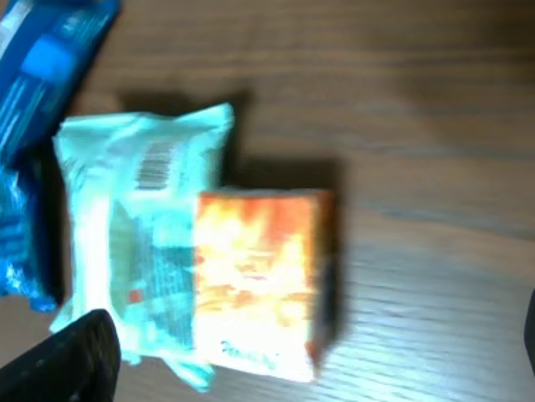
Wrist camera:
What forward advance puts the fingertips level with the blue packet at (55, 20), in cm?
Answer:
about 16.1 centimeters
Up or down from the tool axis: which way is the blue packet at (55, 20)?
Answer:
up
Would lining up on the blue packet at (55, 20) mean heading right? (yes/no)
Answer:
no
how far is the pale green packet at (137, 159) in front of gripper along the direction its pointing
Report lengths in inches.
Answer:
about 4.0 inches
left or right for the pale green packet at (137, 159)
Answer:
left
